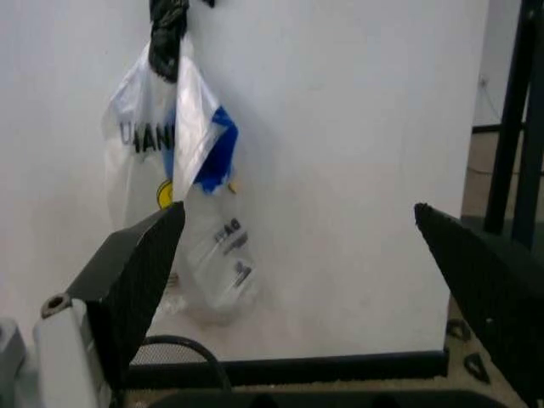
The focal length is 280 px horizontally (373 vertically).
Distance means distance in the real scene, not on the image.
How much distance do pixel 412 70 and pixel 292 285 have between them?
369 millimetres

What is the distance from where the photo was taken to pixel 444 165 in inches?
19.77

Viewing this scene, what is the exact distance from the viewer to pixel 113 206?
51.6 centimetres

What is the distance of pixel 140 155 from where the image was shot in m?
0.485

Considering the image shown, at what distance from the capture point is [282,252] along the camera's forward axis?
55.1 cm

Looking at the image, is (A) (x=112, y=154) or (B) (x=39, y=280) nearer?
(A) (x=112, y=154)

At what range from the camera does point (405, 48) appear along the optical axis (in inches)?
17.97

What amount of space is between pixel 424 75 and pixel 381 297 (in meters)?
0.329

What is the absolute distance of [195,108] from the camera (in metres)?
0.408

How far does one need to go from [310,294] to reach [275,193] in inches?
7.10

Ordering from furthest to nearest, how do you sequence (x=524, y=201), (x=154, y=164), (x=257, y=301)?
1. (x=524, y=201)
2. (x=257, y=301)
3. (x=154, y=164)

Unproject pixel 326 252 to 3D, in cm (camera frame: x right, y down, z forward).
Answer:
(11.7, 7.2, 54.8)

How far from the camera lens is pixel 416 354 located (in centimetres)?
60.2

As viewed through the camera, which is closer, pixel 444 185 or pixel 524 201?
pixel 444 185

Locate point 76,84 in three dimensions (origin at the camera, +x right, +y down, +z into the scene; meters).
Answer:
(-0.339, -0.157, 0.484)

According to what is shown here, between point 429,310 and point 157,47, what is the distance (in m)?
0.644

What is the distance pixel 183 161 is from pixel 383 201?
1.200ft

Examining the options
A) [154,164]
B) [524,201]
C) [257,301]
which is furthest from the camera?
[524,201]

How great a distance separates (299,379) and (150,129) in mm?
503

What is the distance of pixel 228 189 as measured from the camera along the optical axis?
0.504 meters

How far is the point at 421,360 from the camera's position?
0.603 metres

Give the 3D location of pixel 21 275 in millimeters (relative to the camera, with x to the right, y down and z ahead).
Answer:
(-526, 117, 583)

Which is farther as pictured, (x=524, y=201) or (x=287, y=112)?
(x=524, y=201)
